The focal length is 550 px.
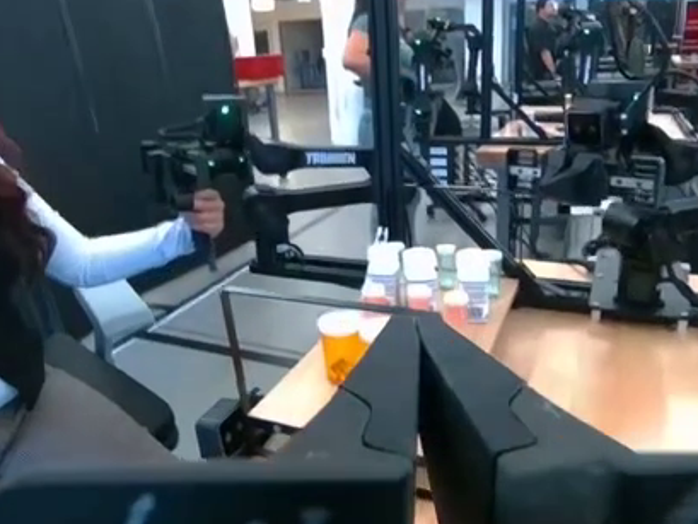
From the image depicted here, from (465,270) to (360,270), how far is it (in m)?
0.331

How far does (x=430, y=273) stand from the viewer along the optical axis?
2.257 feet

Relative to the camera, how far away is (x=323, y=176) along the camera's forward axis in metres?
1.101

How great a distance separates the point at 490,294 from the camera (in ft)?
2.457

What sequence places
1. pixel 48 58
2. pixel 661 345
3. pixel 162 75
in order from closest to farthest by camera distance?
pixel 661 345 < pixel 48 58 < pixel 162 75

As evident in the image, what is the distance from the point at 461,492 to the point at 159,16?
3.142 meters

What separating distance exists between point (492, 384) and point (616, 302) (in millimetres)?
767

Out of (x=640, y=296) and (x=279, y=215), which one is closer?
(x=640, y=296)

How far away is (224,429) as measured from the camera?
528mm

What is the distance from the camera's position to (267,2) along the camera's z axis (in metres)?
4.434

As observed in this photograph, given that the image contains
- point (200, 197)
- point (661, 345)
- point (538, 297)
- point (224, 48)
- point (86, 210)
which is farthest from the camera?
point (224, 48)

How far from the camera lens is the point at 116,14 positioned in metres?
2.554

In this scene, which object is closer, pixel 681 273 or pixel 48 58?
pixel 681 273

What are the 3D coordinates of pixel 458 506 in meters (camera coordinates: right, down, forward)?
(0.016, 0.035, 0.080)

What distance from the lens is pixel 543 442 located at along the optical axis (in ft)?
0.198

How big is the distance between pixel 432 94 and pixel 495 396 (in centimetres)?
241.3

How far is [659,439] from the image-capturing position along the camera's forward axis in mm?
530

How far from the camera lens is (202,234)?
967 millimetres

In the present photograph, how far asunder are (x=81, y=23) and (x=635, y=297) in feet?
8.226

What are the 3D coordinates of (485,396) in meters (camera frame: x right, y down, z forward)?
(0.018, 0.018, 0.072)

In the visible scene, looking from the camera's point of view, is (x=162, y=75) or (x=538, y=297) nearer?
(x=538, y=297)

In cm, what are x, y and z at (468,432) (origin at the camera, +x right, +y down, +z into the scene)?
(1.6, 2.2, 7.2)

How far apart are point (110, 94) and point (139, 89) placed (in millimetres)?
182
